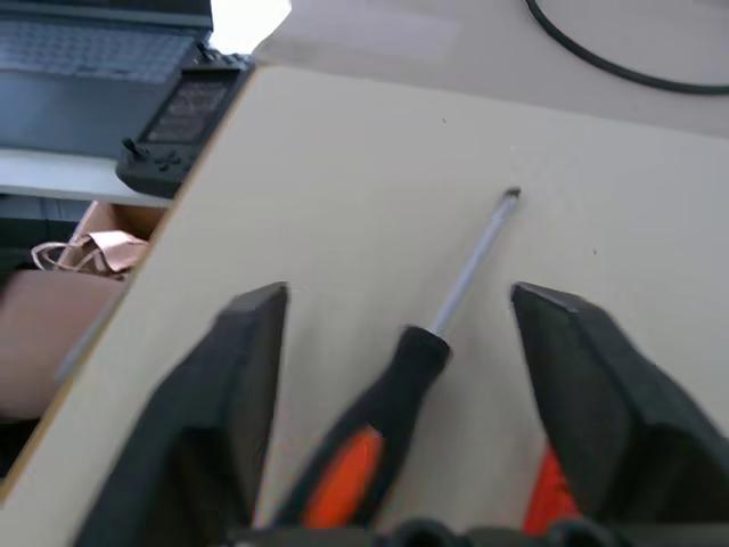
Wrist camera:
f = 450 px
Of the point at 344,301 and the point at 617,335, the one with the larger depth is the point at 344,301.
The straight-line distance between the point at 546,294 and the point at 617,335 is 2 centimeters.
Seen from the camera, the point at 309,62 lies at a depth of 25 centimeters.
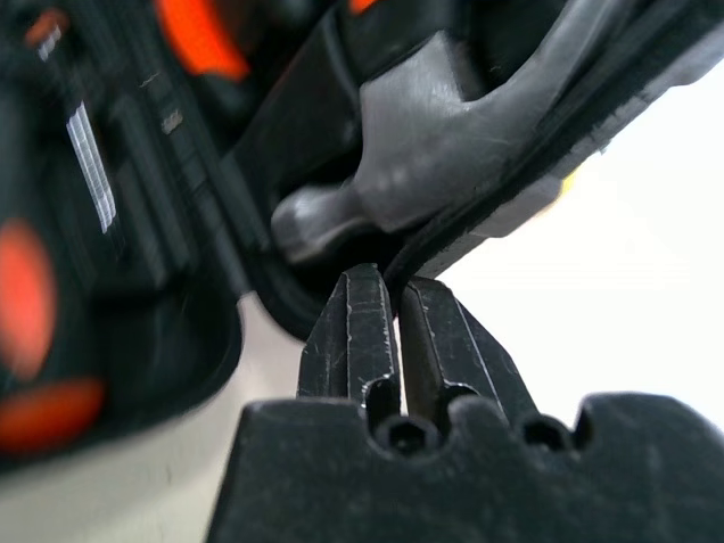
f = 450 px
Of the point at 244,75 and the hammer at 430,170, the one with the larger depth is the point at 244,75.
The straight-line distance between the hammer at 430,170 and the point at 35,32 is 15 centimeters.
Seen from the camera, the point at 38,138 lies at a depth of 13 centimeters.
